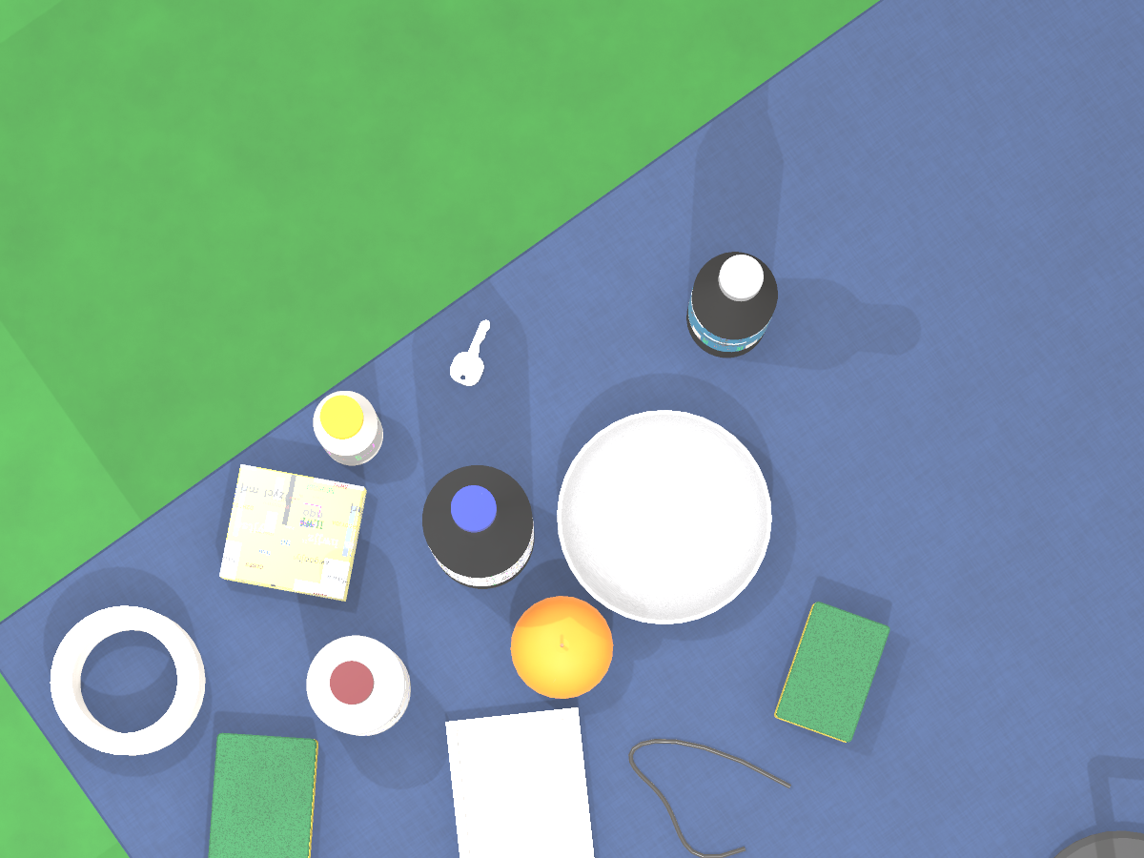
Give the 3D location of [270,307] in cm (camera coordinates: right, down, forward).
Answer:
(-29.1, -11.7, 371.6)

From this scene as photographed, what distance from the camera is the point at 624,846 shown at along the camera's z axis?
9.238ft

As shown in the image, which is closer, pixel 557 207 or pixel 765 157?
pixel 765 157

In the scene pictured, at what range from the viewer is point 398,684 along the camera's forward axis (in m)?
2.704

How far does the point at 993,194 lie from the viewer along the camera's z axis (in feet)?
9.386

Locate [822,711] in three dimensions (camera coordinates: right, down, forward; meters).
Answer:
(0.181, 0.205, 2.792)

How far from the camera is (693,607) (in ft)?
9.207

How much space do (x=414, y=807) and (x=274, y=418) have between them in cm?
94.9

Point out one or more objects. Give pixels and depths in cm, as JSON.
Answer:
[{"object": "key", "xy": [470, 359], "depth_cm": 284.5}]

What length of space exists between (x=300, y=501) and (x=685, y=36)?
1.083m

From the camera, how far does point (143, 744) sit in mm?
2774

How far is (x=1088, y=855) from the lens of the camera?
2.798 meters

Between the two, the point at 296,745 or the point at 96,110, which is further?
the point at 96,110

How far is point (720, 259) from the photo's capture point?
2703mm

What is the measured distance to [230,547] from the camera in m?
2.795

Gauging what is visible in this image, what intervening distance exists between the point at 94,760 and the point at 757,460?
53.3 cm

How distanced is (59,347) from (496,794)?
1.056m
